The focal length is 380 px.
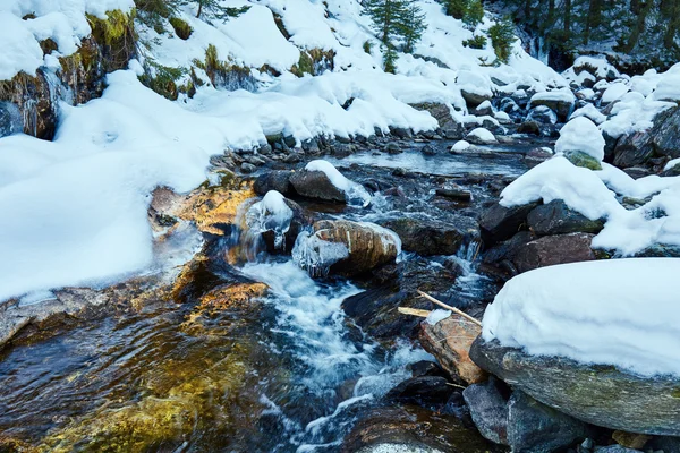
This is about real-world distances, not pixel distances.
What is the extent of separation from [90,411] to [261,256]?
3.15 metres

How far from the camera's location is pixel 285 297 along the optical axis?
4.90m

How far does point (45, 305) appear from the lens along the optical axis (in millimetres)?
3797

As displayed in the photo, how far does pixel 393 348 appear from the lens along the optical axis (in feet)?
12.8

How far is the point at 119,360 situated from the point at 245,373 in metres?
1.13

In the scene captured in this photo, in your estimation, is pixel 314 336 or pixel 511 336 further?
pixel 314 336

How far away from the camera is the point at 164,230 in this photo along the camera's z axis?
17.5 ft

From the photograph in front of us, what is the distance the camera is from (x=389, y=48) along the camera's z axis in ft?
76.9

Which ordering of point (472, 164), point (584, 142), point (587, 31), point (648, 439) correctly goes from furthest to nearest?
1. point (587, 31)
2. point (472, 164)
3. point (584, 142)
4. point (648, 439)

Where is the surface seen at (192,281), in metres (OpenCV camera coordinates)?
(-1.89, 0.70, 4.79)

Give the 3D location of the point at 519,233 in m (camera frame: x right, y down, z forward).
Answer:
(2.56, 0.10, 5.35)

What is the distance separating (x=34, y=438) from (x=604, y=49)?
4554cm

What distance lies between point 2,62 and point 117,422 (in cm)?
563

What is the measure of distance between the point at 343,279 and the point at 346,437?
2673 mm

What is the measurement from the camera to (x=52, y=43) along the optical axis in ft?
22.0

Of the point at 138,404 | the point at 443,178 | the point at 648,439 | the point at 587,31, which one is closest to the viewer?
the point at 648,439

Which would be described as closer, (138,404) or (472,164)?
(138,404)

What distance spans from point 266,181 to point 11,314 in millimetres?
4639

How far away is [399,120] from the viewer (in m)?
15.2

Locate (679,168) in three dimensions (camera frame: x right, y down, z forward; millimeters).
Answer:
(6401, -1101, 7090)

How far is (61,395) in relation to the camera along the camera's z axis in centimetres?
297

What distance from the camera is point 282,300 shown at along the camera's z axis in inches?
190

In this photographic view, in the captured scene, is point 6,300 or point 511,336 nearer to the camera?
point 511,336
